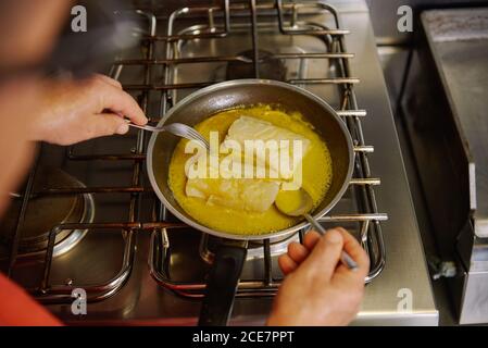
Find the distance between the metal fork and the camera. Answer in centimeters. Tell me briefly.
Its depth is about 99.4 cm.
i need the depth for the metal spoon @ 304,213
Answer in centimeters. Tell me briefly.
93.4 cm, roughly.
